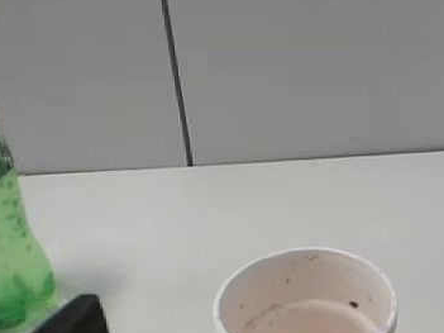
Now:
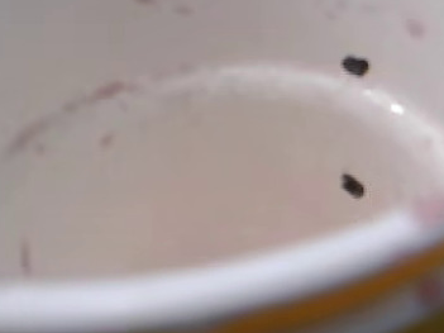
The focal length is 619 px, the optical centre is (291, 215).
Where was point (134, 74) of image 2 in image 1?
[282, 303]
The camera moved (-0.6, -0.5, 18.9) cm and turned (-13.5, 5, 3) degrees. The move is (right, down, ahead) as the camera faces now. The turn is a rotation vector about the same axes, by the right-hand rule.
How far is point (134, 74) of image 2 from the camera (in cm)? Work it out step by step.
In image 1: (282, 303)
Lens distortion: small
Without the rotation = (282, 303) rotated by (13.5, -5, -3) degrees = (229, 158)
Shift in x = 229 − 134 = 95 px
Pixels from centre = 229 − 291 = -62 px
Depth = (focal length × move right − pixels from centre × move ahead) ÷ shift = (619 × (-0.6) − (-62) × 18.9) ÷ 95 = (-371.4 − (-1171.8)) ÷ 95 = 800.4 ÷ 95 = 8.4 cm
